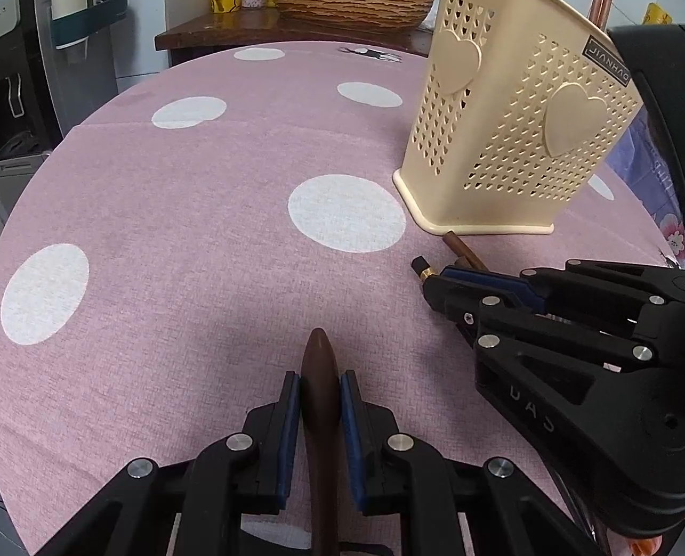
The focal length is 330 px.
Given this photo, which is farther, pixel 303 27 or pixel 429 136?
pixel 303 27

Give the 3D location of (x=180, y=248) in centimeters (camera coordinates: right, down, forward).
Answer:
(-8.3, -1.6, 15.5)

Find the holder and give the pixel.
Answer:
(507, 127)

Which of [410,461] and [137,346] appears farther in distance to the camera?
[137,346]

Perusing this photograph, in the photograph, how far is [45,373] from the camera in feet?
0.33

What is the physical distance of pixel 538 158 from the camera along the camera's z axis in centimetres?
15.3

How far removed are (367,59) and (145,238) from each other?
0.41 metres

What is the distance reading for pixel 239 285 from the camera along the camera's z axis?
0.15 meters

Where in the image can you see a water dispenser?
(0, 90)

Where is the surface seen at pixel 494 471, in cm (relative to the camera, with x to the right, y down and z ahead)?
(3.8, 4.6, 6.2)

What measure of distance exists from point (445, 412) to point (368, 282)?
7.2cm

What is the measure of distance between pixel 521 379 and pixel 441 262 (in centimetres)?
11.5

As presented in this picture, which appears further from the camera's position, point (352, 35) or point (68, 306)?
point (352, 35)

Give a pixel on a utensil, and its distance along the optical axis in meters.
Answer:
(320, 420), 0.108 meters

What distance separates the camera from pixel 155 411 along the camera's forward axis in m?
0.11

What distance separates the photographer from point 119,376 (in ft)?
0.36

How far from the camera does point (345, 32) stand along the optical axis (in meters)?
0.52

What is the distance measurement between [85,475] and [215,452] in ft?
0.27

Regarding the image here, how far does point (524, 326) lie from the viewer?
0.297 feet

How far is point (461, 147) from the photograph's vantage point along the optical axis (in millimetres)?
146
